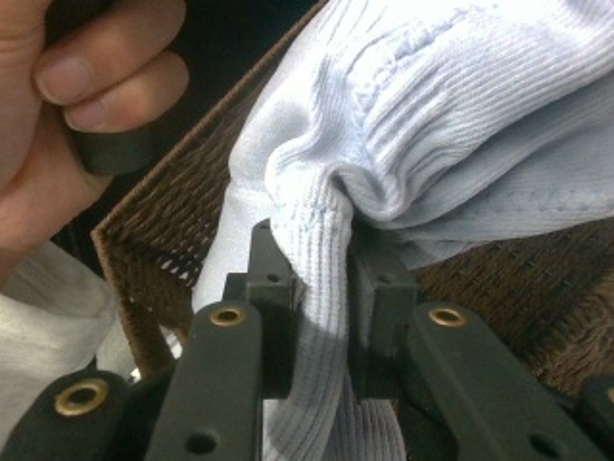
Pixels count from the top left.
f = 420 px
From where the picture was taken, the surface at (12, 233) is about 12 centimeters away.
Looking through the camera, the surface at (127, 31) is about 11 centimeters away.
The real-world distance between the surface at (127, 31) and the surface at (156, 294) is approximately 23 centimeters.
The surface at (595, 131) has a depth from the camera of 10 centimeters.
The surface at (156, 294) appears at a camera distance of 30 centimeters.
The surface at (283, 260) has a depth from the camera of 8 centimeters.
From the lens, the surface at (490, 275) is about 26 centimeters away.
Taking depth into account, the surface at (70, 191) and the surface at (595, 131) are 15 centimeters apart.
